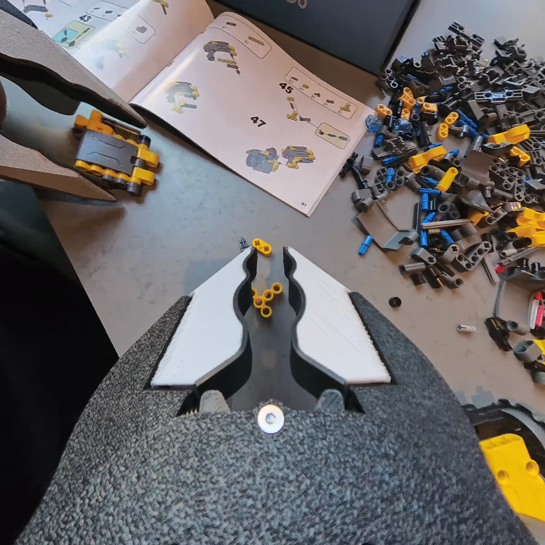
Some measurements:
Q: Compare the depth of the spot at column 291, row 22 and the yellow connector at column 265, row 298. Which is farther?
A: The spot at column 291, row 22.
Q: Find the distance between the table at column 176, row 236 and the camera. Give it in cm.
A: 17.3 cm.
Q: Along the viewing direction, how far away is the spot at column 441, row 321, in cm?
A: 16.9 cm.
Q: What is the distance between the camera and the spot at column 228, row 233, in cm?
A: 17.6 cm.
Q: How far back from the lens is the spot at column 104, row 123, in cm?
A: 16.5 cm.
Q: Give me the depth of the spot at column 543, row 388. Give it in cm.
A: 16.2 cm.
